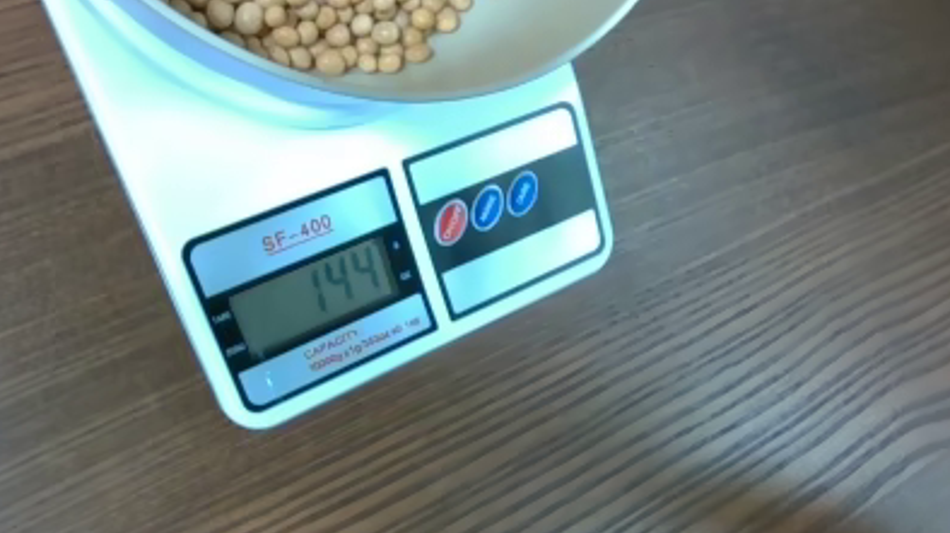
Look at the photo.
Q1. Is the display's pixel x-coordinate greater than half the image width?
A1. no

Q2. If each half of the frame held a separate inventory, which half's inventory, left or right, would contain the display?
A2. left

